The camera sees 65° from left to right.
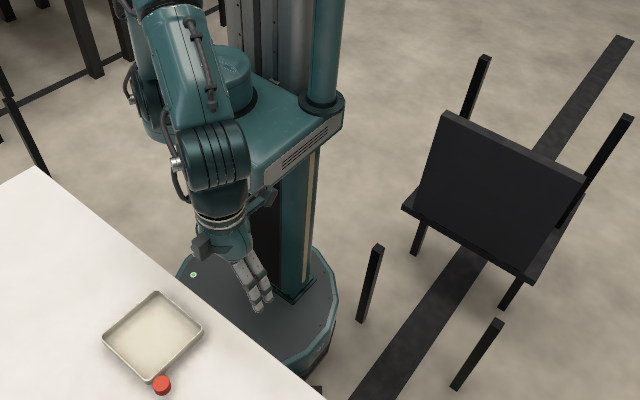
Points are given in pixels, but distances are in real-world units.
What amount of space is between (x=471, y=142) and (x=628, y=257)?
1270mm

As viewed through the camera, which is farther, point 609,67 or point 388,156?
point 609,67

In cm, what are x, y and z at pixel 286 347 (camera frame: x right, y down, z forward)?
(-9.7, 42.6, 143.8)

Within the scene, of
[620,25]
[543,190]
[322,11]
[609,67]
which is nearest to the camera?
[322,11]

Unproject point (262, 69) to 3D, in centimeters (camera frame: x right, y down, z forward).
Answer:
(-11.5, -26.0, 99.4)

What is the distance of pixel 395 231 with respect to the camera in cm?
206.0

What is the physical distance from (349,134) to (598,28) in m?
2.094

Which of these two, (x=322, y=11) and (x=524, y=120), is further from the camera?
(x=524, y=120)

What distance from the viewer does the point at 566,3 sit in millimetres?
3539

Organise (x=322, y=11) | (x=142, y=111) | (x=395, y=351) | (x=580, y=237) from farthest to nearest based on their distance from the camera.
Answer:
(x=580, y=237)
(x=395, y=351)
(x=322, y=11)
(x=142, y=111)

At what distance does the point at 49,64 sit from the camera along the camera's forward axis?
2.674 meters

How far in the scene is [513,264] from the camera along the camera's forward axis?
4.520 ft

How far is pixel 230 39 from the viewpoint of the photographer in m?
1.002

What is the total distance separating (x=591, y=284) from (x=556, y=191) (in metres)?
1.001

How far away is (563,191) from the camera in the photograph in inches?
45.17

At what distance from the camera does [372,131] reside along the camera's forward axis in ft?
8.119

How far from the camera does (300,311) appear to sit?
1517mm

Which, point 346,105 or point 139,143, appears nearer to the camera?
point 139,143

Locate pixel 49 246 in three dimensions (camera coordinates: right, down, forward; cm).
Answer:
(-55.1, 9.5, 101.4)

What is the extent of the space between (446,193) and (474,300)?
2.179 feet

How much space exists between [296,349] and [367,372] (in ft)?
1.130

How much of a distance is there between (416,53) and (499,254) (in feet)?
6.212

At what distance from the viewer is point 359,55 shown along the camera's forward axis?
9.592 ft
